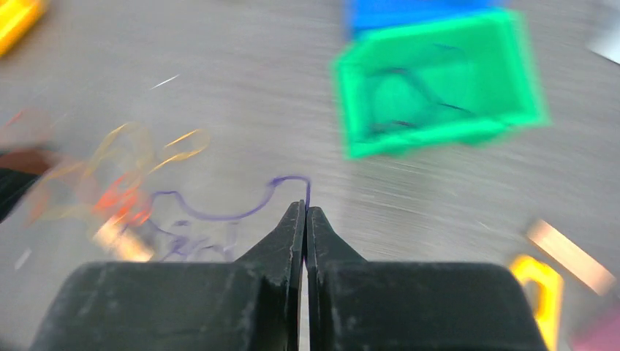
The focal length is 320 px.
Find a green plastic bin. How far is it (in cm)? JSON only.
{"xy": [436, 80], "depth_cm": 38.5}
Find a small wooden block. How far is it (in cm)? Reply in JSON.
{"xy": [545, 237], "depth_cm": 33.0}
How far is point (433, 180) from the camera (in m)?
0.366
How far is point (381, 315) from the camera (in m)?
0.031
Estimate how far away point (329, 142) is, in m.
0.388
